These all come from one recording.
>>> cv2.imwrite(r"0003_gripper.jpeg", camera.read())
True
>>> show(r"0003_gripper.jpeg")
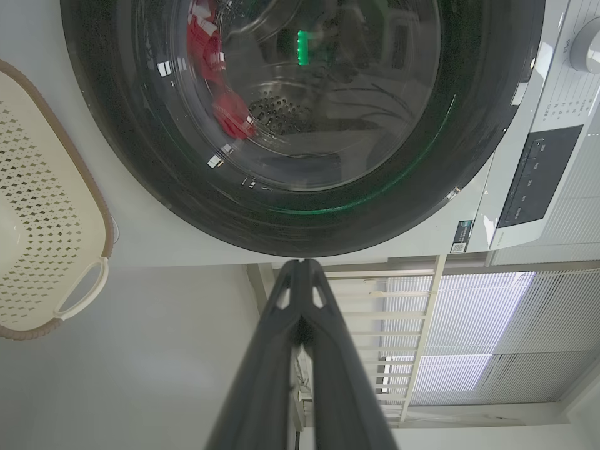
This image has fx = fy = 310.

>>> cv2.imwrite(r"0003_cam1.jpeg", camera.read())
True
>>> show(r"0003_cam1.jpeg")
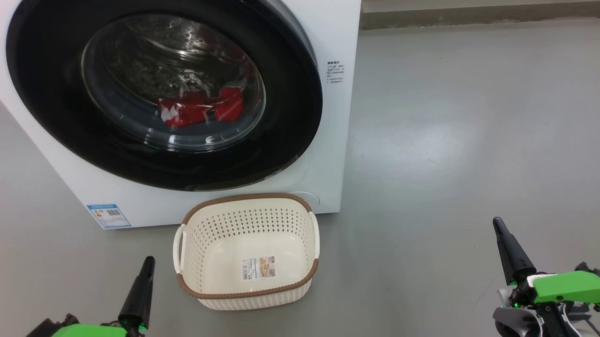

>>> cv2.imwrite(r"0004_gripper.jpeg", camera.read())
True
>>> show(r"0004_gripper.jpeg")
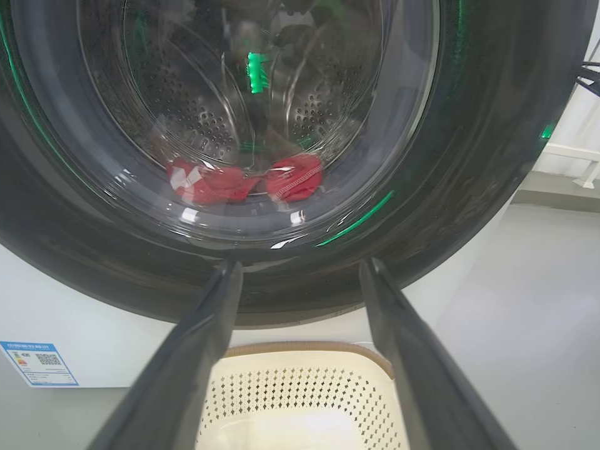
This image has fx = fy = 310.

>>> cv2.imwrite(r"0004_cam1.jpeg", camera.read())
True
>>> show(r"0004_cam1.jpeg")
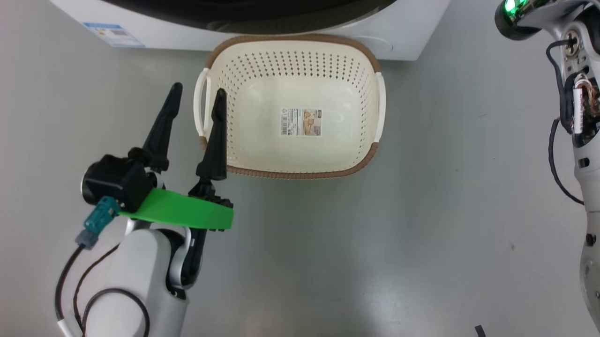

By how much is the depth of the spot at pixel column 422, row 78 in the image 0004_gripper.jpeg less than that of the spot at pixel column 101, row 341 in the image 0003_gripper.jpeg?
38.0 cm
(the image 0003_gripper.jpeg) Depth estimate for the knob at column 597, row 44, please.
32.6 cm
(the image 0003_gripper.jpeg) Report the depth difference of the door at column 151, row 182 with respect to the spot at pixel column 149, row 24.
5.8 cm
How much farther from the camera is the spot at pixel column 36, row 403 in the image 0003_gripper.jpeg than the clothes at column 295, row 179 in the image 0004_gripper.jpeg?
11.7 cm
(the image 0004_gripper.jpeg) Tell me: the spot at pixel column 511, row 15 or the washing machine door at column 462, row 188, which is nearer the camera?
the spot at pixel column 511, row 15
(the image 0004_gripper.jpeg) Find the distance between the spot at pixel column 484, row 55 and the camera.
24.2 cm
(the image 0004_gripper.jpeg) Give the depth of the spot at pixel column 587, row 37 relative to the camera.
20.1 cm
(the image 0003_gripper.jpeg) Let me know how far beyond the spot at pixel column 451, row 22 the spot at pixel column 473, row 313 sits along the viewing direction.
151.7 cm
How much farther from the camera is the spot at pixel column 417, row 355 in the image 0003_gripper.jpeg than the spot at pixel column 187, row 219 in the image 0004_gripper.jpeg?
159.3 cm
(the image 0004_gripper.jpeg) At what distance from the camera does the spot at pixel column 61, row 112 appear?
25.6 cm
